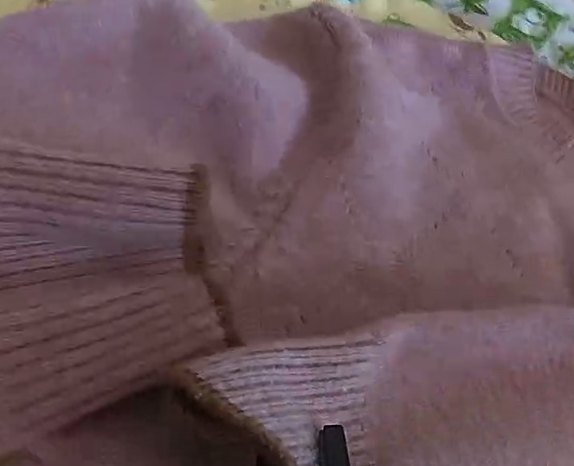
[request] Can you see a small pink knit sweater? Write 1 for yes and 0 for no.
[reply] 1
